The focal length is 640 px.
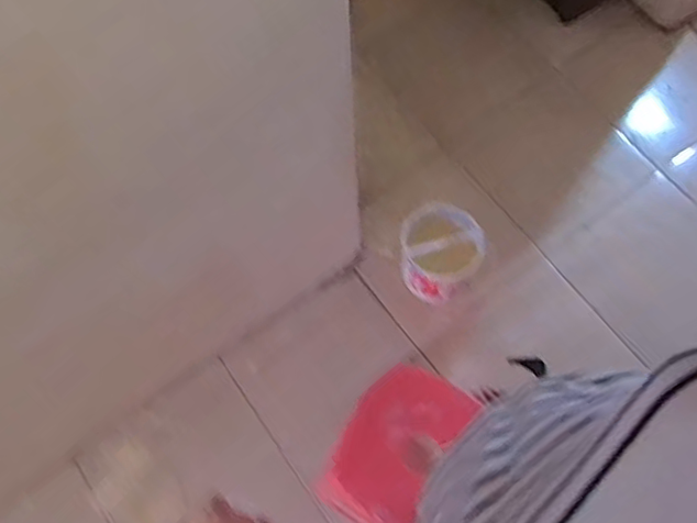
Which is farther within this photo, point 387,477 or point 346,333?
point 346,333

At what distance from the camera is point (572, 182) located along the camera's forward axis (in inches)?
66.33

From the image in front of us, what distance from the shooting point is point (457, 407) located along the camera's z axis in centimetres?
105.8

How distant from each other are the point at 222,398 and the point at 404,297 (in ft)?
1.68

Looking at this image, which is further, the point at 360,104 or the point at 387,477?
the point at 360,104

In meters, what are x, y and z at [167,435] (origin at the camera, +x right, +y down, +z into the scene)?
(-0.440, 0.424, 1.551)

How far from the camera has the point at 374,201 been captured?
1.62m

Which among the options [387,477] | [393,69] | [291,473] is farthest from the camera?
[393,69]

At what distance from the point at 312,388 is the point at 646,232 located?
37.24 inches

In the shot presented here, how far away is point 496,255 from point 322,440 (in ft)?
2.10

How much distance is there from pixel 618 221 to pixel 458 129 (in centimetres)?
48.1

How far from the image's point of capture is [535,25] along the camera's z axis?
6.231 feet

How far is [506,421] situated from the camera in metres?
0.50

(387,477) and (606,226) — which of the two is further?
(606,226)

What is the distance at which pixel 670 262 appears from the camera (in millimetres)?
1621

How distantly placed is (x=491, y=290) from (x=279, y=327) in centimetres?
54.7

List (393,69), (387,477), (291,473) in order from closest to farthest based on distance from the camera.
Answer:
1. (387,477)
2. (291,473)
3. (393,69)

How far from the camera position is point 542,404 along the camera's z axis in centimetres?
48.6

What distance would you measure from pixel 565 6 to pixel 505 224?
721 millimetres

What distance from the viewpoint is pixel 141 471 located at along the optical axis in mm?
1556

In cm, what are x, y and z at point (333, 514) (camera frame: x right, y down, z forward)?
(-3.4, 58.8, 147.9)

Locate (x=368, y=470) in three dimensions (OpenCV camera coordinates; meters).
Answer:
(0.033, 0.340, 1.037)

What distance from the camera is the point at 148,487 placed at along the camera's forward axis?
154.1cm
